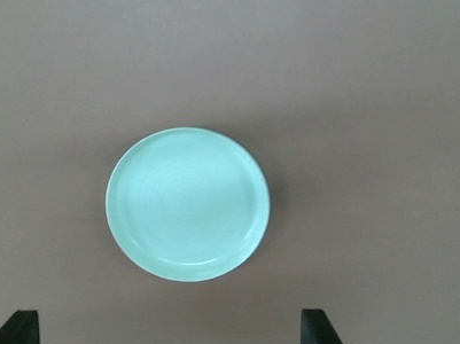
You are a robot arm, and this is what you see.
What advance is still needed to bring the fingertips level with the pale green plate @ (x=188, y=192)?
1: 9.5 centimetres
2: 22.7 centimetres
3: 14.7 centimetres
4: 35.2 centimetres
4
